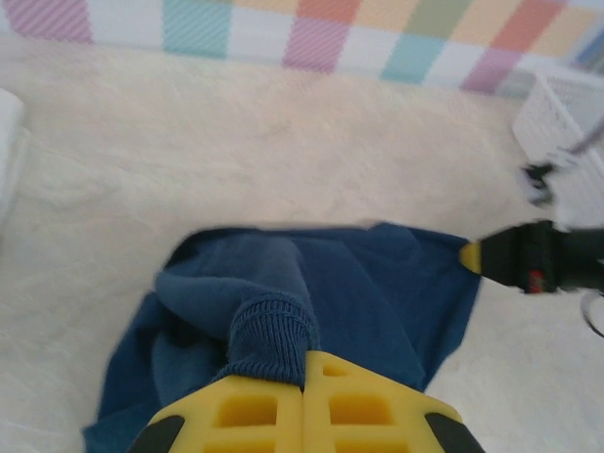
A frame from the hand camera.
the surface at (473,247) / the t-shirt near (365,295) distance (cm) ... 12
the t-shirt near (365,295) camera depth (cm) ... 38
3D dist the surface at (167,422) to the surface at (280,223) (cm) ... 37
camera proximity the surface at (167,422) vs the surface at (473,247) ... surface at (167,422)
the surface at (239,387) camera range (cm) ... 7
